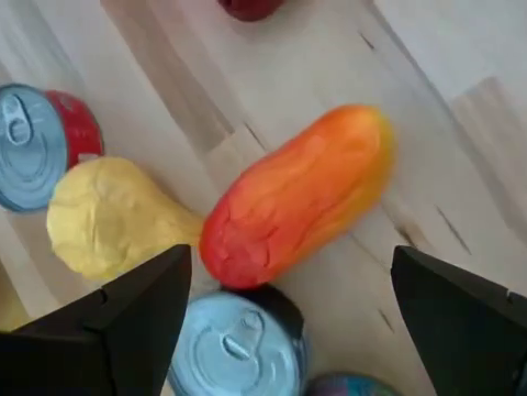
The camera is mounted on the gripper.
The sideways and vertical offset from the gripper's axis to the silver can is 0.023 m left and 0.092 m down.
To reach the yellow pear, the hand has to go left.
